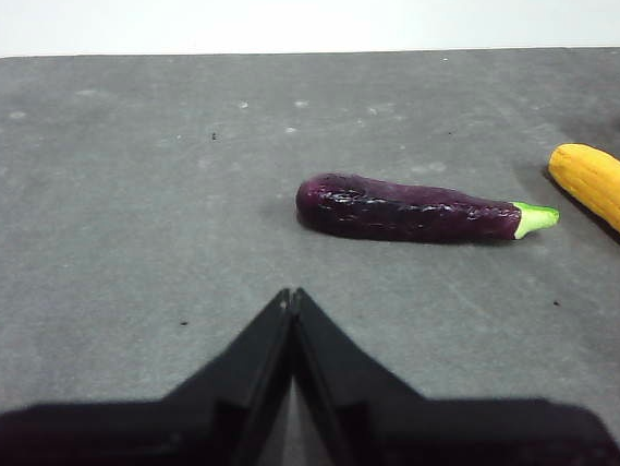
TCP lateral offset to the eggplant located at column 403, row 210: right: 76 millimetres
